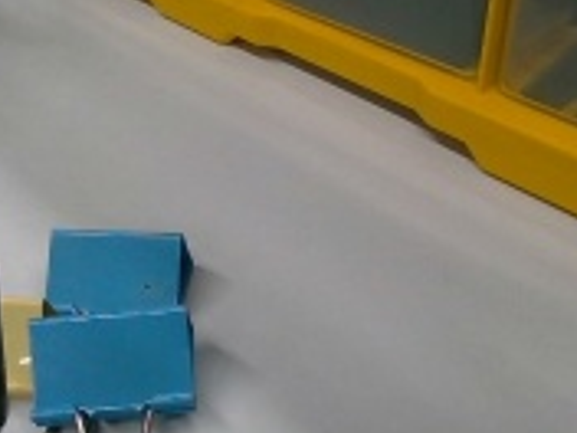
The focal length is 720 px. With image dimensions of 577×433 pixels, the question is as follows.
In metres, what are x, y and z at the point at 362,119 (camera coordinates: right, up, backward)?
(0.029, 0.038, -0.284)

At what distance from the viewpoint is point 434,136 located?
0.898ft

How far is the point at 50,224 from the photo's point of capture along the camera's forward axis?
250 mm

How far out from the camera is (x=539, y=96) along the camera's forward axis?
0.784 feet

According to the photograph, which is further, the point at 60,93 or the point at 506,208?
the point at 60,93

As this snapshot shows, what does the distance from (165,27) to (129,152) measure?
0.324 feet

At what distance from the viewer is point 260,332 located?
0.689 ft

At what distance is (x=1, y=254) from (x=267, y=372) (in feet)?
0.347

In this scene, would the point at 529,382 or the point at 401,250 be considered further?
the point at 401,250

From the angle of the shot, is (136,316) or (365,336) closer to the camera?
(136,316)

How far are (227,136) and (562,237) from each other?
0.129 meters

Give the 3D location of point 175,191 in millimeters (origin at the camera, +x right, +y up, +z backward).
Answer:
(-41, 9, -260)

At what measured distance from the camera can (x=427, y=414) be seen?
18.7 cm

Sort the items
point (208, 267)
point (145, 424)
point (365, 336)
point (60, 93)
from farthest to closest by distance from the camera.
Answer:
point (60, 93) → point (208, 267) → point (365, 336) → point (145, 424)

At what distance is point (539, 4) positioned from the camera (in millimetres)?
222

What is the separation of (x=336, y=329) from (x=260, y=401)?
0.032 metres

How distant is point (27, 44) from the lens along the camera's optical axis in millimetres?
349

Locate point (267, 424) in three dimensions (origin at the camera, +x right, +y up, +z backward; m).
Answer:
(-0.006, -0.055, -0.188)

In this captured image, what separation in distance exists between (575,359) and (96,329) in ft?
0.426

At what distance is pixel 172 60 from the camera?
32.7 cm

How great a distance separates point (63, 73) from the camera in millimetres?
326

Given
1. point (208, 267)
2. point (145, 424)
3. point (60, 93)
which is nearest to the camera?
point (145, 424)

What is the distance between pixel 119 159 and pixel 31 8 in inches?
6.03
